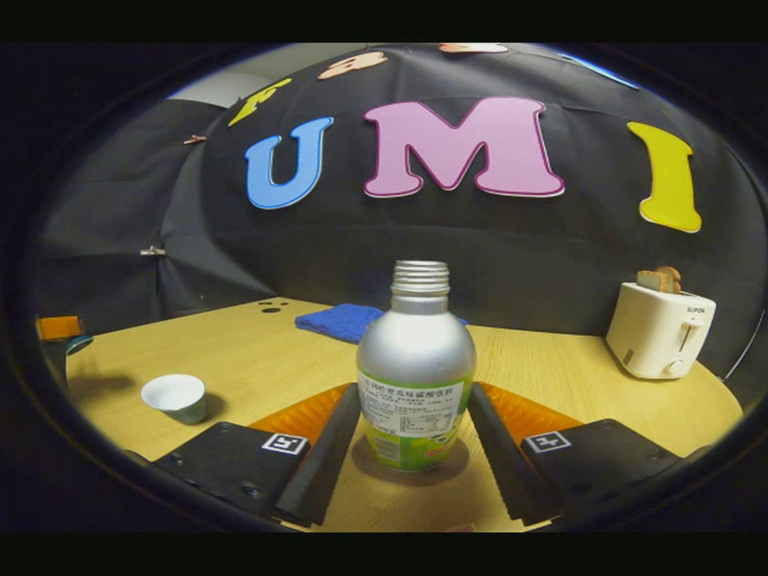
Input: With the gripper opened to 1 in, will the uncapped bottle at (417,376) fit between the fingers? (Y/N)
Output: N.
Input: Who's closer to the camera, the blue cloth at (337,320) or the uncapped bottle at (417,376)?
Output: Going with the uncapped bottle.
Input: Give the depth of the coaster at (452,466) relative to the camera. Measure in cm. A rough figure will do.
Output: Maybe 15 cm.
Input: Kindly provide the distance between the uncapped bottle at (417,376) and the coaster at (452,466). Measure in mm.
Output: 120 mm
